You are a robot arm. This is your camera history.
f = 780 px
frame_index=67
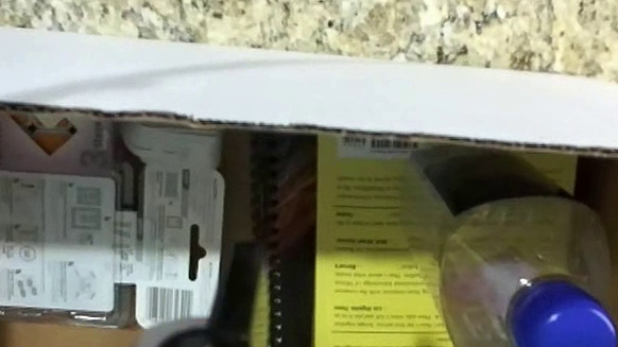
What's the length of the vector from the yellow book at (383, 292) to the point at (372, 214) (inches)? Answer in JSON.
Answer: {"answer_in": 1.8}
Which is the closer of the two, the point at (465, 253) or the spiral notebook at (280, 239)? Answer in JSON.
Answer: {"answer": "point at (465, 253)"}
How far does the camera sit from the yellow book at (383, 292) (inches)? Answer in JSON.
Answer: {"answer_in": 17.0}
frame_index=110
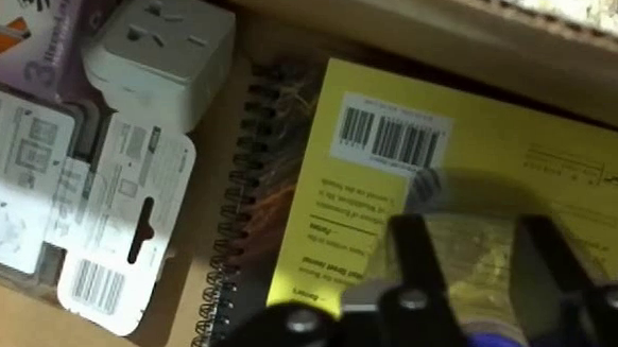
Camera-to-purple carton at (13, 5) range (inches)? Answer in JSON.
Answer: {"answer_in": 13.0}
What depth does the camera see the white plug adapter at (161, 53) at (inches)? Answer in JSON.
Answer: {"answer_in": 13.0}
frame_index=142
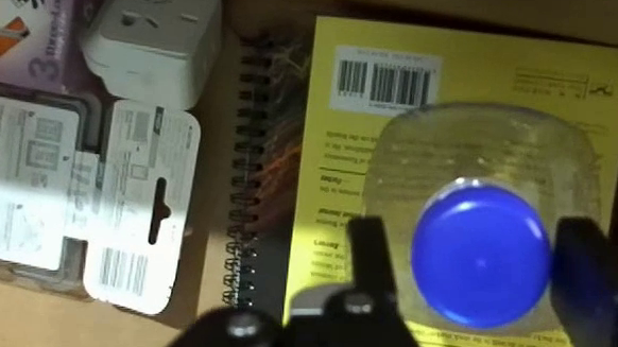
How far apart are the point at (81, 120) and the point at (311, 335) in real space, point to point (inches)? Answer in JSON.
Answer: {"answer_in": 10.9}
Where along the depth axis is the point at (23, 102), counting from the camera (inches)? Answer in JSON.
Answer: {"answer_in": 14.9}
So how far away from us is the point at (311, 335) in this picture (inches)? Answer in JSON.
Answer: {"answer_in": 4.9}
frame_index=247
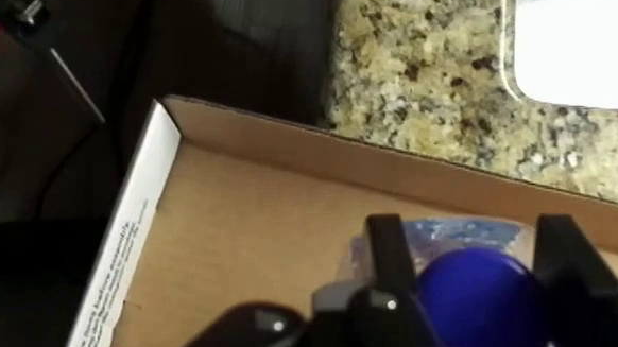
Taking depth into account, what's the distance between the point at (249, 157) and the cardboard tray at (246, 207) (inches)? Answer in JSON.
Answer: {"answer_in": 0.9}
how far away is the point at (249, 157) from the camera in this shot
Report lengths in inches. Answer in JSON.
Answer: {"answer_in": 14.4}
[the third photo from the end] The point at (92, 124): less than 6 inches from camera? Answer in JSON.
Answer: {"answer": false}
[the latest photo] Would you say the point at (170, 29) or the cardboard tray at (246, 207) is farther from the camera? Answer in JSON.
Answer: {"answer": "point at (170, 29)"}
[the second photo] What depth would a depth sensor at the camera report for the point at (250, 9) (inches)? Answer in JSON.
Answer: {"answer_in": 14.3}
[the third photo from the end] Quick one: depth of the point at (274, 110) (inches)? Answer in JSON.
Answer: {"answer_in": 14.3}
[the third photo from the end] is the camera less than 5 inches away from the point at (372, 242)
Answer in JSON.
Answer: {"answer": false}
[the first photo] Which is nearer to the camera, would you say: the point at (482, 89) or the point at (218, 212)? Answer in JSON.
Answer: {"answer": "point at (482, 89)"}
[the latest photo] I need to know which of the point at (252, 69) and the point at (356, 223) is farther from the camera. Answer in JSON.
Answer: {"answer": "point at (252, 69)"}
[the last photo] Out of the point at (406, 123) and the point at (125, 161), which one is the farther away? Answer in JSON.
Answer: {"answer": "point at (125, 161)"}
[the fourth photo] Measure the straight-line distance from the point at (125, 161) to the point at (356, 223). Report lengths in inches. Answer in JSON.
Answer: {"answer_in": 37.9}
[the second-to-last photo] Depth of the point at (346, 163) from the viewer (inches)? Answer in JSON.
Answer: {"answer_in": 13.8}
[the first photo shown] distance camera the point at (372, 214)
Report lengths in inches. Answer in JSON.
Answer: {"answer_in": 16.5}
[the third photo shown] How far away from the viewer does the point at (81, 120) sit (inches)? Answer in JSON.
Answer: {"answer_in": 14.8}
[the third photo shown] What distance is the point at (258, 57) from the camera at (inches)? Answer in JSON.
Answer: {"answer_in": 15.0}
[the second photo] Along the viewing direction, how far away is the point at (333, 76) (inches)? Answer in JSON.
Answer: {"answer_in": 12.9}
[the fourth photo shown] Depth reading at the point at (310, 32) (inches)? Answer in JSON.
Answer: {"answer_in": 53.0}
